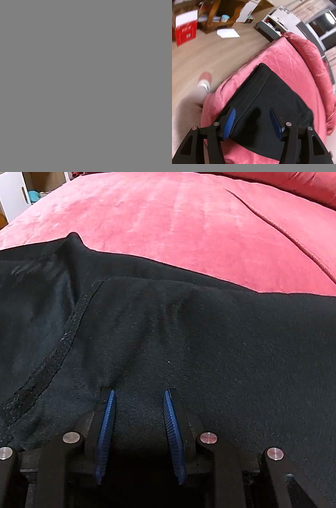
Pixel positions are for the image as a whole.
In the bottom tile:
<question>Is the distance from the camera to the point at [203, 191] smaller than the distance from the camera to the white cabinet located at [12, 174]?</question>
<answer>yep</answer>
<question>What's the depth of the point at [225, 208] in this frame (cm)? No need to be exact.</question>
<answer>32 cm</answer>
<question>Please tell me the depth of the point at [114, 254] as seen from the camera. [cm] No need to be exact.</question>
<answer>19 cm</answer>
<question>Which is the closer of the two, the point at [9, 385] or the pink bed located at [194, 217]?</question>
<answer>the point at [9, 385]</answer>
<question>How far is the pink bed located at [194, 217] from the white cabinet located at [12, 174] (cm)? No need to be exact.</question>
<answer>157 cm</answer>
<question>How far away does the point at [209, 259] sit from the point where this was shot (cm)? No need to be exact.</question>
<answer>23 cm</answer>
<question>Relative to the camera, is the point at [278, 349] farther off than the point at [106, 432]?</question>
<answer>yep</answer>
